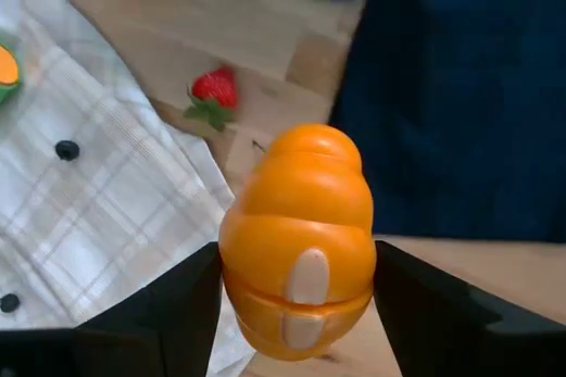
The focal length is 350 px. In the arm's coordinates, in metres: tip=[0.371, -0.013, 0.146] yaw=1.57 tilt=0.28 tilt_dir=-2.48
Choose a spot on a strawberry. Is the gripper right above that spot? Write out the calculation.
Strawberry: at (214, 91)
Where the gripper would land: (302, 256)
Offset right in the image: about -0.068 m
Offset up in the image: about 0.068 m
Image right, in the arm's axes = (cos(yaw), sin(yaw)) = (cos(1.57), sin(1.57)) = (0.001, 1.000)
Image up, in the arm's axes = (-sin(yaw), cos(yaw)) = (-1.000, 0.001)
Move = offset right * image right + offset up * image up = -0.068 * (0.001, 1.000) + 0.068 * (-1.000, 0.001) = (-0.068, -0.068) m
Goal = tip + move = (0.371, -0.013) + (-0.068, -0.068) = (0.303, -0.081) m
Length of the move = sqrt((-0.068)^2 + (-0.068)^2) = 0.096 m
Lined up (within 0.02 m)? 0.096 >= 0.02, so no
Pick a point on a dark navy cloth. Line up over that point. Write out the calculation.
Dark navy cloth: at (478, 120)
Where the gripper would land: (302, 256)
Offset right in the image: about 0.102 m
Offset up in the image: about 0.051 m
Image right, in the arm's axes = (cos(yaw), sin(yaw)) = (cos(1.57), sin(1.57)) = (0.001, 1.000)
Image up, in the arm's axes = (-sin(yaw), cos(yaw)) = (-1.000, 0.001)
Move = offset right * image right + offset up * image up = 0.102 * (0.001, 1.000) + 0.051 * (-1.000, 0.001) = (-0.051, 0.102) m
Goal = tip + move = (0.371, -0.013) + (-0.051, 0.102) = (0.320, 0.089) m
Length of the move = sqrt((-0.051)^2 + 0.102^2) = 0.114 m
Lined up before the move (within 0.02 m)? 0.114 >= 0.02, so no
